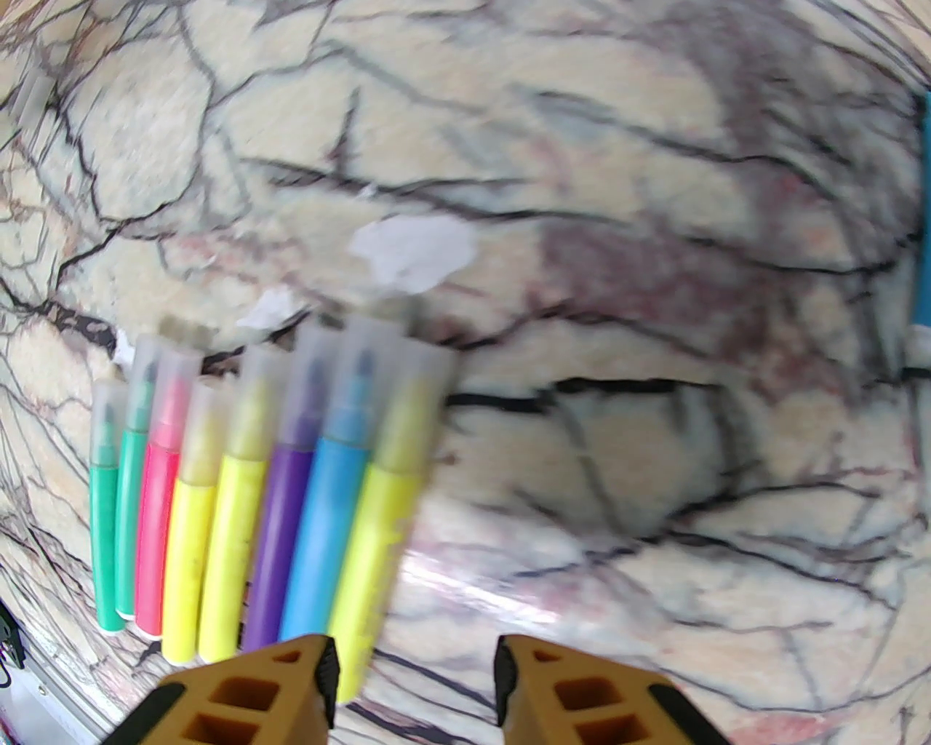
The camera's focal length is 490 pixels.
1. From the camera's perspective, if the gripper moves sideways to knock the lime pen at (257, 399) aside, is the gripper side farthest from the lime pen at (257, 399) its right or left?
right
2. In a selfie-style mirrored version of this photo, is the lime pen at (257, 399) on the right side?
yes
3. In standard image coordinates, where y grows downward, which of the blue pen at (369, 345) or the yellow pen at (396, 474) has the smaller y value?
the blue pen
